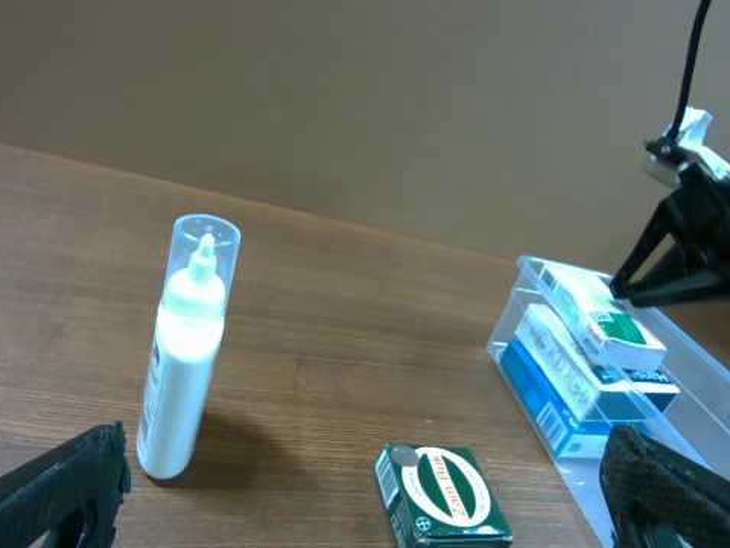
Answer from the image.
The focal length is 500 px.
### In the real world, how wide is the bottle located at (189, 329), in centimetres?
2.8 cm

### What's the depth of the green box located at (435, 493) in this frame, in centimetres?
28.1 cm

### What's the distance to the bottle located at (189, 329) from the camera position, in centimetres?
21.9 cm

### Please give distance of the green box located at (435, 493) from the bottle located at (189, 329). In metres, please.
0.167 m

